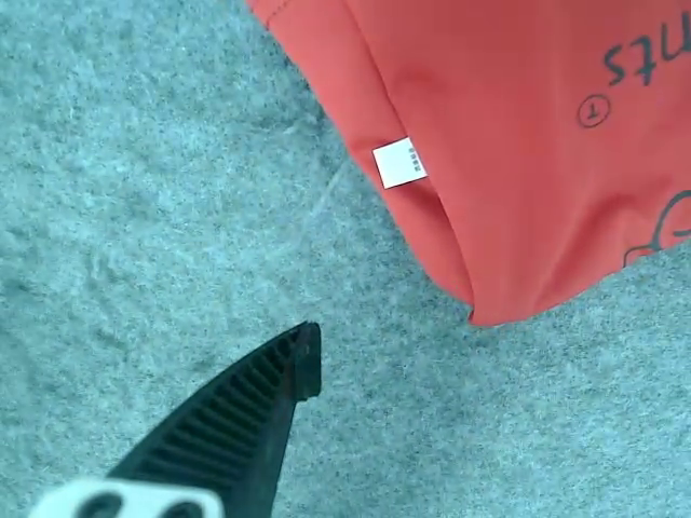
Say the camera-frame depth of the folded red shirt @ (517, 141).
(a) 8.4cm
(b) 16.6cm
b
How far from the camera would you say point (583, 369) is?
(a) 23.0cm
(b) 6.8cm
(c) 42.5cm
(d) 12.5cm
a
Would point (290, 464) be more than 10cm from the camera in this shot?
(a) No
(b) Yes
b
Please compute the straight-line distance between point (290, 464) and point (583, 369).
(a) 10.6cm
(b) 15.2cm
b
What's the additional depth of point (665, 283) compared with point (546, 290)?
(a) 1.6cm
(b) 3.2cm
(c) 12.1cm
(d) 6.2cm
b
